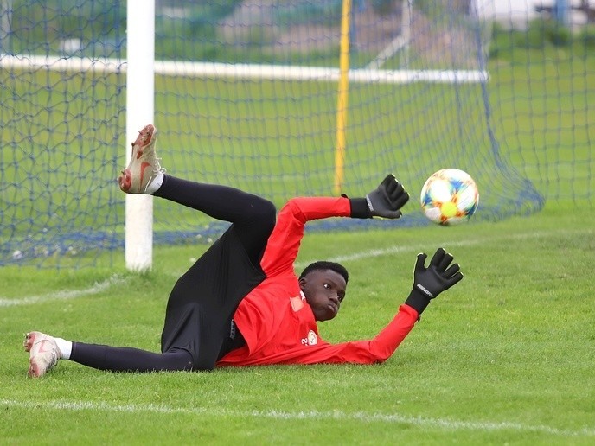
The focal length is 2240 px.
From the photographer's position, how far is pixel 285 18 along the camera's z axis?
5016cm

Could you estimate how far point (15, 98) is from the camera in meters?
22.0

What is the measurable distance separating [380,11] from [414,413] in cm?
3887

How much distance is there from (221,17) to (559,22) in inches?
335

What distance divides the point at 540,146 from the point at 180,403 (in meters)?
29.6

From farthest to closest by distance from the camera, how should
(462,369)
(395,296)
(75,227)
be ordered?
(75,227) → (395,296) → (462,369)

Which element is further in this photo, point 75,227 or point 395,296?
point 75,227

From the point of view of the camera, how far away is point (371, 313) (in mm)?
16502

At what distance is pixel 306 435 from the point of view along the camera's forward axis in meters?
9.86

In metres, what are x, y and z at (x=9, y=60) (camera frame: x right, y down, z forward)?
(-3.08, -1.73, 23.94)

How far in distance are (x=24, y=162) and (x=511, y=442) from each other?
18.9 m

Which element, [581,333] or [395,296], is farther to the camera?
[395,296]

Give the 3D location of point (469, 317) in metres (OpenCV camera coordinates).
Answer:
(1.20, 0.66, 15.66)

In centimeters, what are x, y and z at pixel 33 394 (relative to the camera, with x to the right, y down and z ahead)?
(-137, 89, 1162)

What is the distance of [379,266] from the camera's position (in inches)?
770

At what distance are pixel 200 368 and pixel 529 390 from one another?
86.6 inches

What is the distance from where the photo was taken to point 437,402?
35.6ft

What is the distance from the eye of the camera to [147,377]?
39.8 ft

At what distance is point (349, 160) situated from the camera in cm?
3425

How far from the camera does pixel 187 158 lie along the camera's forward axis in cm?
3249

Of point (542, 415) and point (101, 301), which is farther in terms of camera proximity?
point (101, 301)

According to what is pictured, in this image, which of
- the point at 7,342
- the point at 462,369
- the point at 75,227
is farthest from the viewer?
the point at 75,227

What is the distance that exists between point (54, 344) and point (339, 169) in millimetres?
13999
